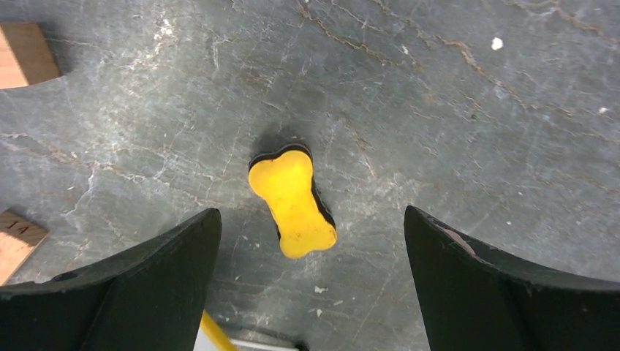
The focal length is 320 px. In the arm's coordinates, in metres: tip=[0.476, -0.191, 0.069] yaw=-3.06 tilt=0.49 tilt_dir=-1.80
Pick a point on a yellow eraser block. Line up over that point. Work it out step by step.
Yellow eraser block: pixel (281, 175)
Where the gripper would land: (301, 185)
Offset right in the image ≈ -0.010 m
Offset up in the image ≈ 0.007 m
Image right, in the arm's axes = (cos(yaw), sin(yaw)) = (cos(-3.06), sin(-3.06)) = (-0.997, -0.082)
Image up, in the arm's axes = (-sin(yaw), cos(yaw)) = (0.082, -0.997)
Move = offset right · image right + offset up · image up = -0.010 · (-0.997, -0.082) + 0.007 · (0.082, -0.997) = (0.011, -0.006) m
Goal = tip + move = (0.476, -0.191) + (0.011, -0.006) = (0.487, -0.197) m
Length of the move = √(0.011² + (-0.006)²) = 0.013 m
Lined up already (within 0.02 m)? 0.013 < 0.02, so yes
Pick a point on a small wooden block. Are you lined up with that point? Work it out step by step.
Small wooden block: pixel (28, 67)
Where the gripper would land: (301, 185)
Offset right in the image ≈ -0.117 m
Offset up in the image ≈ 0.067 m
Image right, in the arm's axes = (cos(yaw), sin(yaw)) = (cos(-3.06), sin(-3.06)) = (-0.997, -0.082)
Image up, in the arm's axes = (-sin(yaw), cos(yaw)) = (0.082, -0.997)
Move = offset right · image right + offset up · image up = -0.117 · (-0.997, -0.082) + 0.067 · (0.082, -0.997) = (0.122, -0.057) m
Goal = tip + move = (0.476, -0.191) + (0.122, -0.057) = (0.598, -0.248) m
Length of the move = √(0.122² + (-0.057)²) = 0.135 m
Lined up (within 0.02 m)? 0.135 ≥ 0.02, so no
